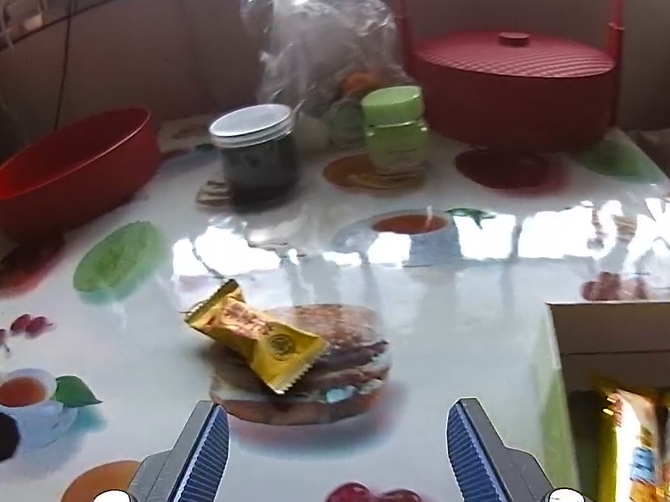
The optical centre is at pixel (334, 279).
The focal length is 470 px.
Operator: In centimeters, what is the displacement from the camera's optical center to the small green jar? Use the axes x right, y down, z forward.
Robot: 5.0, -12.2, 36.0
